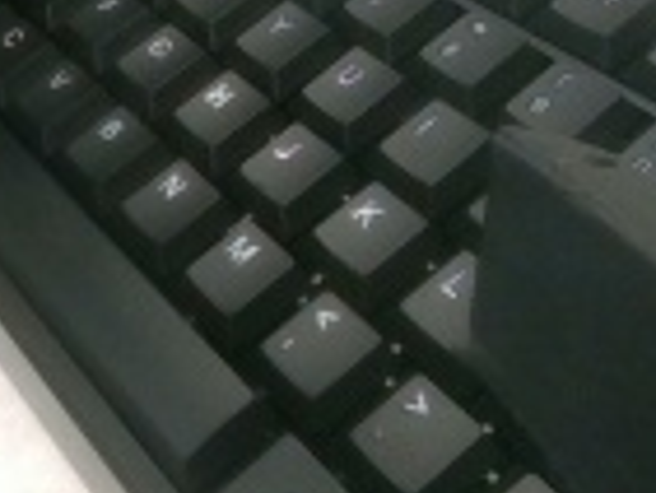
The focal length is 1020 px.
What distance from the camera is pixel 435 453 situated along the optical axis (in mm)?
146

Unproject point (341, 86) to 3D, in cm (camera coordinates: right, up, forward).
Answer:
(0.2, 2.8, 18.2)

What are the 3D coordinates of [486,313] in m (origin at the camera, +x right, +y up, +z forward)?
(0.014, -0.006, 0.104)

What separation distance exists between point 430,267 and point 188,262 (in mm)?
39

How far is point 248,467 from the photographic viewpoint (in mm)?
149

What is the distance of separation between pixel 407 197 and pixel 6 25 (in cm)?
9.5

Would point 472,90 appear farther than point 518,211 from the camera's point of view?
Yes

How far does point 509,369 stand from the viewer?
10.1 cm

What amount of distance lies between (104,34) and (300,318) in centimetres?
7.7

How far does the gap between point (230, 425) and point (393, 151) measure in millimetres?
53

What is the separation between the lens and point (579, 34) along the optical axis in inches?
7.21

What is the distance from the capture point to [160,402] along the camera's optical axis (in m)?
0.156

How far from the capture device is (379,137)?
180 millimetres

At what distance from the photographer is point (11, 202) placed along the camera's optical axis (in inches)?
7.14

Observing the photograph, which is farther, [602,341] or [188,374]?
[188,374]

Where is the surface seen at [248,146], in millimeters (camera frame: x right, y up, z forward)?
(-14, 18, 182)

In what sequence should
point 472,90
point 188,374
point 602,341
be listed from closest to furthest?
point 602,341 < point 188,374 < point 472,90

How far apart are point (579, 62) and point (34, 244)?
0.097 meters

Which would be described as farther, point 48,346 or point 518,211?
point 48,346

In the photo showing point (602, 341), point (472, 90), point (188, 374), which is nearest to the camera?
point (602, 341)

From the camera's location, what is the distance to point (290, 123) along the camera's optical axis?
184 mm

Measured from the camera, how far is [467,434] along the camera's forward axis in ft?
0.483

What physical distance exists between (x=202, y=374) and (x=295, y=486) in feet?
0.073
